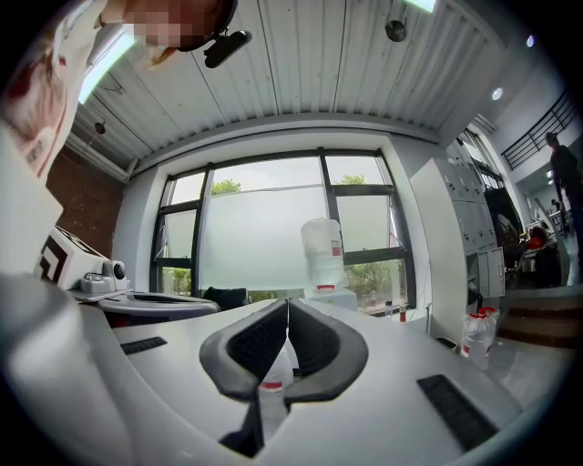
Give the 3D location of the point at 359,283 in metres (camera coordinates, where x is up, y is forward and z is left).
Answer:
(-0.612, 1.432, -0.781)

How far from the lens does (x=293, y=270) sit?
1.488 metres

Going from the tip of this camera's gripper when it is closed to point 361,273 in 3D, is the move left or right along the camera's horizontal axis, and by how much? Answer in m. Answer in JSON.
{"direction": "right", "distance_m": 0.813}

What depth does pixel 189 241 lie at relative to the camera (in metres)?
1.694

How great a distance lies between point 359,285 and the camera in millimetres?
1427

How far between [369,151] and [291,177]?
1.291m

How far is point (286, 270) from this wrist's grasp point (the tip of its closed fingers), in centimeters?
144.2

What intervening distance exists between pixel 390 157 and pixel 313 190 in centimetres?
120.0

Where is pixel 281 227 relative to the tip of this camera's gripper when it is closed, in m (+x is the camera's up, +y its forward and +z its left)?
(0.079, 1.504, 0.102)

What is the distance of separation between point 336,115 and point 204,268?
2631mm

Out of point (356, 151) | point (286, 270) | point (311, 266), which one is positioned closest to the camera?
point (311, 266)

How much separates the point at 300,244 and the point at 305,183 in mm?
800

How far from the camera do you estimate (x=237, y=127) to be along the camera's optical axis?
1.525 metres

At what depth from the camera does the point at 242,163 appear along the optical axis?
1.880 metres

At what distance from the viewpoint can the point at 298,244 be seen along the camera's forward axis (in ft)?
5.094

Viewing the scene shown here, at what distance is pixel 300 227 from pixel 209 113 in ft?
6.457

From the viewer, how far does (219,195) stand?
1.787m

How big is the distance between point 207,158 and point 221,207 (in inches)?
34.12

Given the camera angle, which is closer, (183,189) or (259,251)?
(259,251)

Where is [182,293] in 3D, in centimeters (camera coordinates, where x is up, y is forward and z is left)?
(-88.0, 152.4, 150.4)

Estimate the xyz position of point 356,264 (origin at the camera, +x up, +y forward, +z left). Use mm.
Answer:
(-370, 1388, -707)

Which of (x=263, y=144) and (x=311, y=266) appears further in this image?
(x=263, y=144)

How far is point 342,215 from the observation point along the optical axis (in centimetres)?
162.4

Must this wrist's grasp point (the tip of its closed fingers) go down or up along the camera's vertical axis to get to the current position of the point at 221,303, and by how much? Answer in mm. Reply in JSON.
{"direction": "down", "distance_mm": 521}

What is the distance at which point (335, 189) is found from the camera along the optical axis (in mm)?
1620

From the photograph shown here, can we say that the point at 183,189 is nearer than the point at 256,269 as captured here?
No

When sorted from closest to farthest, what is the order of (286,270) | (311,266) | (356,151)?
1. (311,266)
2. (286,270)
3. (356,151)
